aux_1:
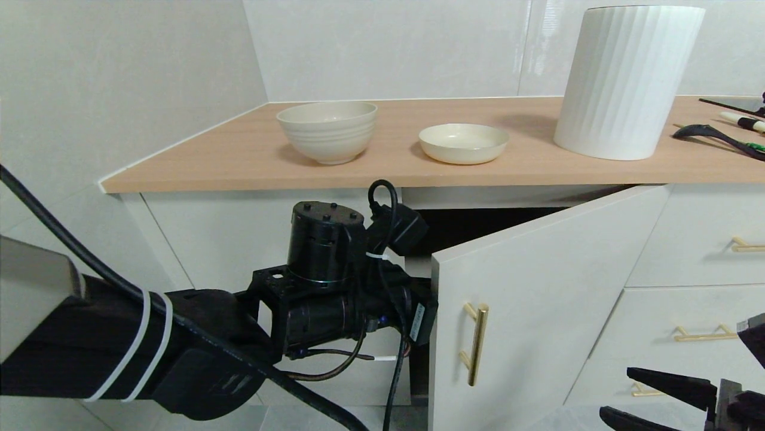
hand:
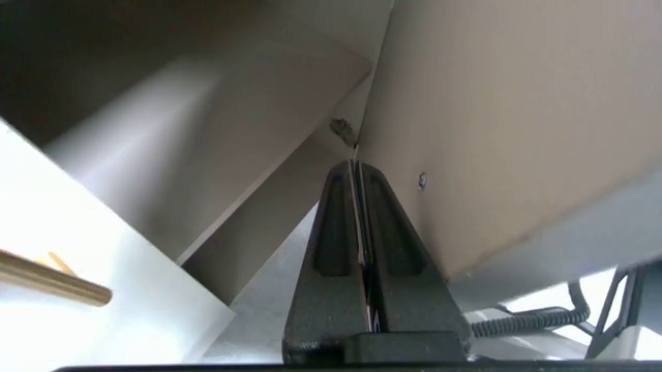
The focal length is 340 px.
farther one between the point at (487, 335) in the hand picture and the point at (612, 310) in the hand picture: the point at (487, 335) in the hand picture
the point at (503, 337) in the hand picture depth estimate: 0.523 meters
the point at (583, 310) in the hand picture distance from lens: 0.553 meters
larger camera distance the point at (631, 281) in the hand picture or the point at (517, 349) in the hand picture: the point at (517, 349) in the hand picture
